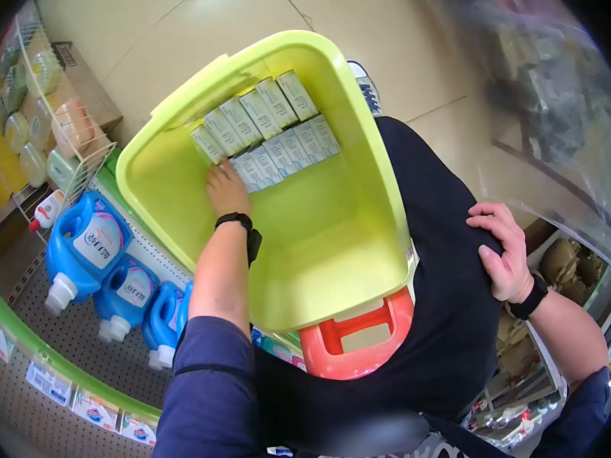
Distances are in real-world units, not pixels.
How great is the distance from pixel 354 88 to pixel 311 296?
0.46 metres

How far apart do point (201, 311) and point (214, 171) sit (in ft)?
1.14

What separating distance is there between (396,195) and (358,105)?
145mm

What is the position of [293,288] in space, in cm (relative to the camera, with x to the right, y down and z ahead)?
(-3.1, 15.3, 59.5)

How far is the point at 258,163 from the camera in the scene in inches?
19.67

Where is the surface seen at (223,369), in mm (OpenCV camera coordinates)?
(-76, 131, 182)

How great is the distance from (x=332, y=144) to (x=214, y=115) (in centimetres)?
25.4

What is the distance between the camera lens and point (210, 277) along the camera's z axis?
0.28 metres

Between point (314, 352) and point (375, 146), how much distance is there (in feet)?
1.44

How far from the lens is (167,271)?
555mm

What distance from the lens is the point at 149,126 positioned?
23.8 centimetres

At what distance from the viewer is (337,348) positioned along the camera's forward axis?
736mm

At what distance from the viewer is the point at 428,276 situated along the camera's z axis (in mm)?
301

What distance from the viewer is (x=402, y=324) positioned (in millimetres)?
459

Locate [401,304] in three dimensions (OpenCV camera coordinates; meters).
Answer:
(0.225, 0.173, 0.494)

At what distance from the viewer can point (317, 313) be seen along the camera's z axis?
51.8cm

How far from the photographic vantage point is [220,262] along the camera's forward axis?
306 millimetres
